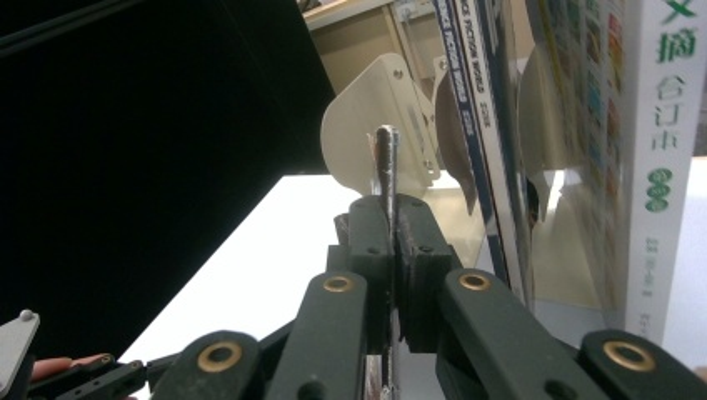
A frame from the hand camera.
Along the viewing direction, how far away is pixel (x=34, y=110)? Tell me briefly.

Depth: 940 mm.

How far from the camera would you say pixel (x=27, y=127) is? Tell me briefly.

Maybe 930 mm.

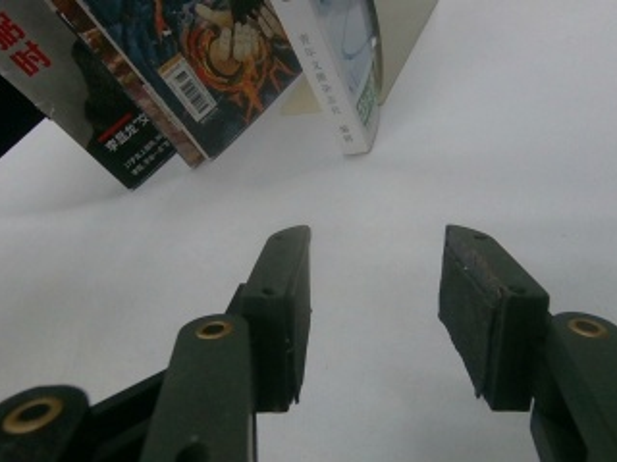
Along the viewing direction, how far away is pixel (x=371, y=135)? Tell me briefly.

Depth: 230 mm.

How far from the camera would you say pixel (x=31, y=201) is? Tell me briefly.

Maybe 393 mm.

